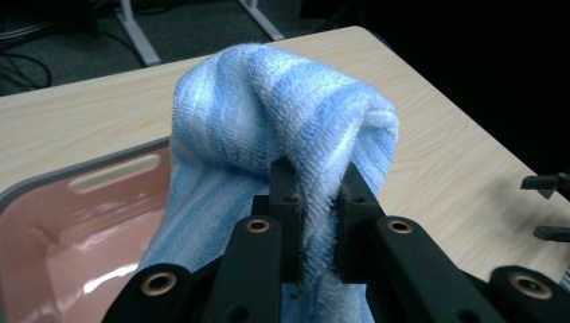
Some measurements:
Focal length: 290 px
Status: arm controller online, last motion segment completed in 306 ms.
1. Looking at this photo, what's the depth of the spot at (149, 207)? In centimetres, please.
33.9 centimetres.
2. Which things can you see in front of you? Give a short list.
Striped towel, pink basin, table, gripper fingers
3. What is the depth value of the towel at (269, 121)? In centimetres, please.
10.7 centimetres.
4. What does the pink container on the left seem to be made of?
It seems to be made of shiny plastic.
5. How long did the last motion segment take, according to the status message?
306 ms
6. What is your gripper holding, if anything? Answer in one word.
Towel
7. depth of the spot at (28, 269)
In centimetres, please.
25.2 centimetres.
